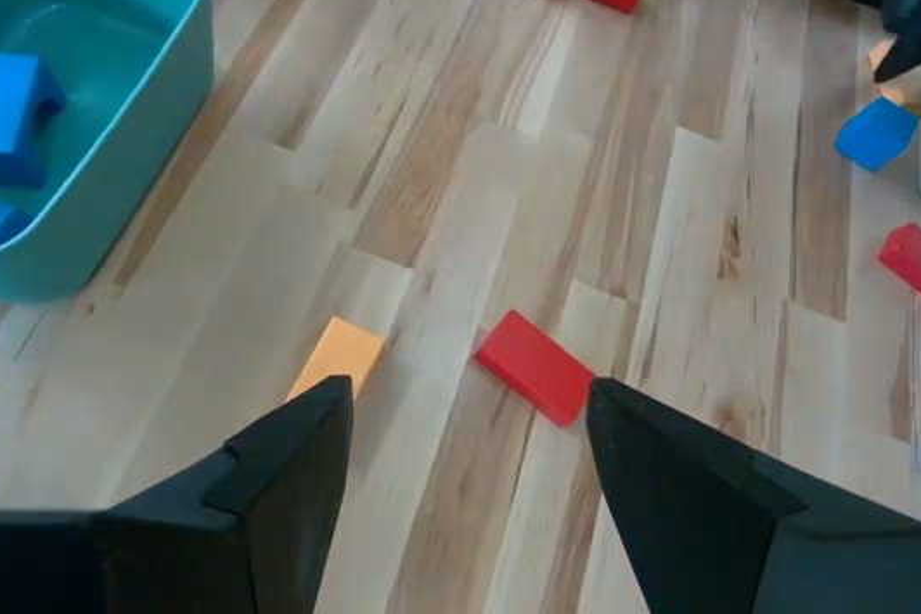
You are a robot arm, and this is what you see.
### If a crop mistakenly cut the blue bar block at (16, 94) out of the photo, which half was kept, right or left?
right

### If the red block at (520, 353) is tapped gently on its left side as the camera sees it, so it shifts a bit, are the orange block at (347, 351) and the red block at (520, 353) further apart or closer together afterwards?
further apart

### Which side should I shove the blue bar block at (16, 94) from, left or right, so it slides out of the frame across the more distant side edge?
left

### Keeping the red block at (520, 353) visible while masking the orange block at (347, 351), from which side of the image should a card slide in: left or right?
left

### If the teal bin at (123, 42) were shoved to the right across the picture, would it head toward the edge or the middle?
the middle

### Which way should the gripper drift, left or right, to bump into the teal bin at (123, 42)?
left

